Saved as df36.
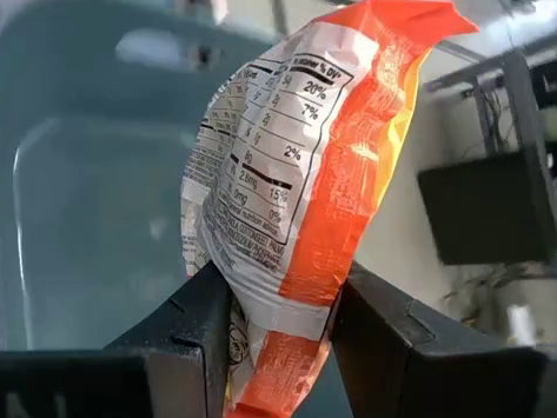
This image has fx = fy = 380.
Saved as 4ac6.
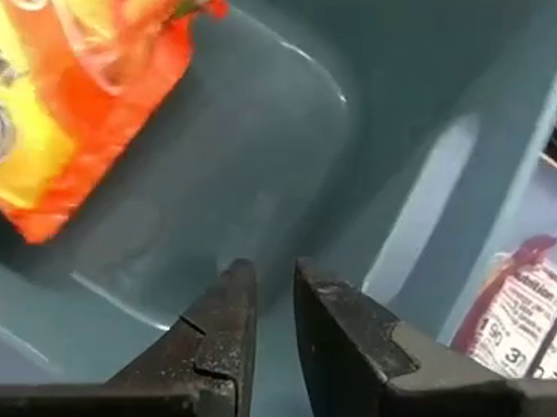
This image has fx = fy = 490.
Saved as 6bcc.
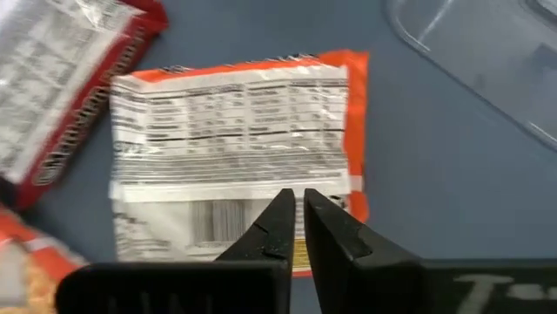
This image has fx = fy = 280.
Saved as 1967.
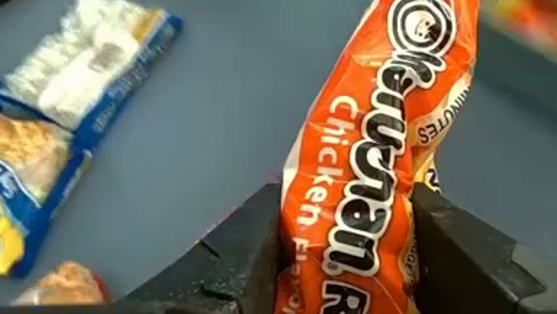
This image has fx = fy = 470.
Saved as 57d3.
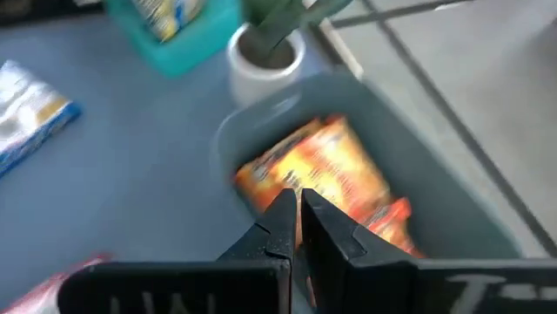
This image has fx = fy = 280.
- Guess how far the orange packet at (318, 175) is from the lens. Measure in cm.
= 29.8
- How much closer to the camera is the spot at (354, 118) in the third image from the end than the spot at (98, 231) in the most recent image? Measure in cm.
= 18.1
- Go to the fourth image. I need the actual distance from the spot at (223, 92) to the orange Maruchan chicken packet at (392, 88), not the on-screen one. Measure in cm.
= 28.2
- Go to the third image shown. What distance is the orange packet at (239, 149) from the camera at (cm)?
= 13.3
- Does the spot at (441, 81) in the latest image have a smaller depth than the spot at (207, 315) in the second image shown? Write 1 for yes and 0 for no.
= 0
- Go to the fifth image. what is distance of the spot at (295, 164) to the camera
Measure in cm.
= 29.3
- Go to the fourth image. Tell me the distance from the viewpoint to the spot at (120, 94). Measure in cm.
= 37.4
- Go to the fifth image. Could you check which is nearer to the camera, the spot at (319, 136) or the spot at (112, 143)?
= spot at (319, 136)
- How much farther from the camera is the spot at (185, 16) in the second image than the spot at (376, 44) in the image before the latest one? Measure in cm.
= 8.8
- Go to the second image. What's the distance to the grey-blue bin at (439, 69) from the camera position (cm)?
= 19.4
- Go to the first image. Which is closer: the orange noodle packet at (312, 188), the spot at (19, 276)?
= orange noodle packet at (312, 188)
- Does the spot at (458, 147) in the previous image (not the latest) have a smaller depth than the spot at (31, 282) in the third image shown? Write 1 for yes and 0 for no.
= 0
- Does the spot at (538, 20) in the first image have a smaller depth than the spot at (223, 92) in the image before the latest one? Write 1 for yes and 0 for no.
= 0
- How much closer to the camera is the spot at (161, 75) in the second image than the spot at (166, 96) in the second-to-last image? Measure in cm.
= 19.4
